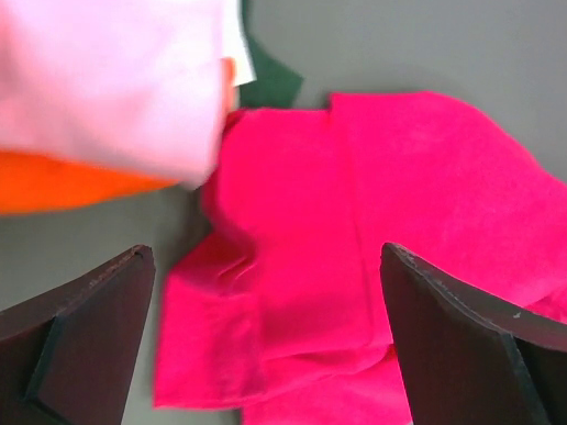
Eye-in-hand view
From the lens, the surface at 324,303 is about 254 millimetres away.
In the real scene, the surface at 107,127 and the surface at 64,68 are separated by 21 millimetres, point to point.
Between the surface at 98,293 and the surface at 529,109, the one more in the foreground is the surface at 98,293.
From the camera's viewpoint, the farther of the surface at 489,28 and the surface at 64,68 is the surface at 489,28.
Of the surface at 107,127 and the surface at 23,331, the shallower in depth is the surface at 23,331.
